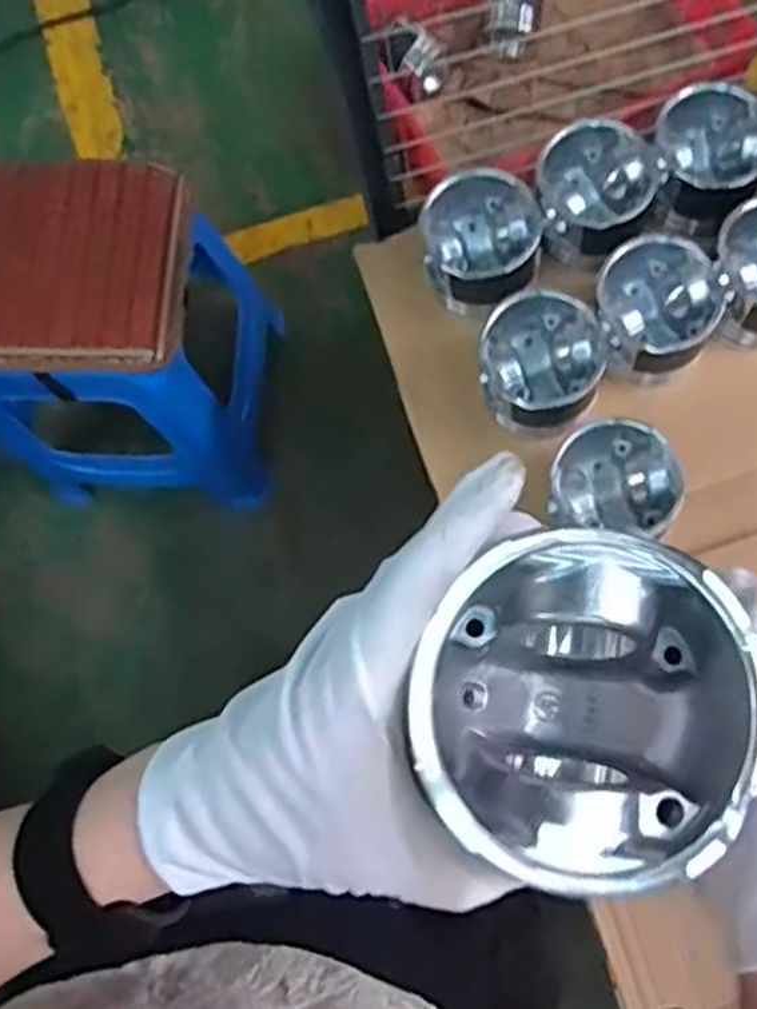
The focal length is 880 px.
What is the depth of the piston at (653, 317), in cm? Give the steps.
Edge pixels: (659, 234), (659, 382)
Real span ≈ 14.4 cm
Span in pixels = 382 - 234 = 148 px
Distance = focal length · real span / span in pixels = 880 · 14.4 / 148 = 85.6 cm
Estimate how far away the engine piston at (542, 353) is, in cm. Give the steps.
Edge pixels: (540, 289), (540, 436)
Real span ≈ 13.8 cm
Span in pixels = 436 - 289 = 147 px
Distance = focal length · real span / span in pixels = 880 · 13.8 / 147 = 82.6 cm
